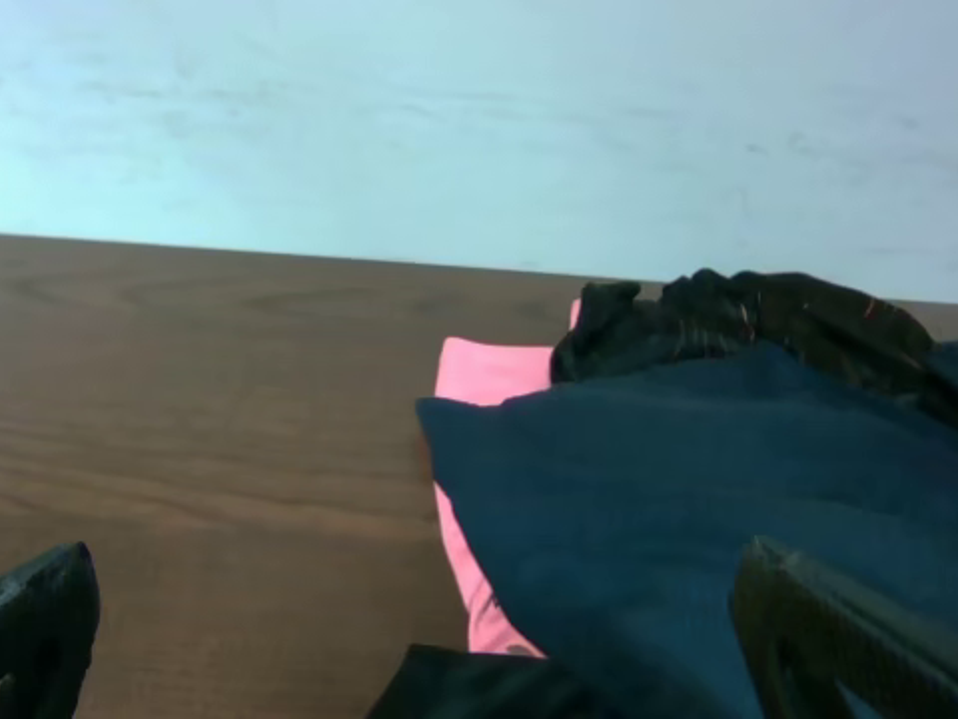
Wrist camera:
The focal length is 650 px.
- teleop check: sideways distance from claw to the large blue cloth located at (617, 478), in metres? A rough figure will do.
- right: 0.10 metres
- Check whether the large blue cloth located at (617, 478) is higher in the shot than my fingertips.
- yes
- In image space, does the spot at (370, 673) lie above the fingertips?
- no
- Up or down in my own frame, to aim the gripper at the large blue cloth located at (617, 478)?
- down
